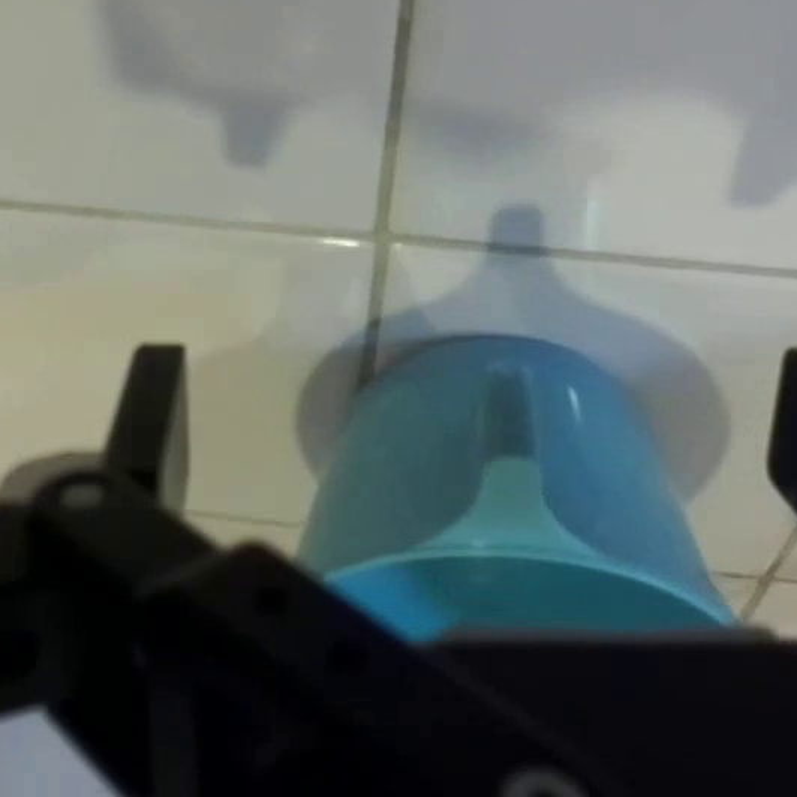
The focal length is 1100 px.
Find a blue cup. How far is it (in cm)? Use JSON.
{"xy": [498, 525], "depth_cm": 18.3}
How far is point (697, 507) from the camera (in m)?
0.274
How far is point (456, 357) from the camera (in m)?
0.236
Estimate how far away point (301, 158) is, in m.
0.213
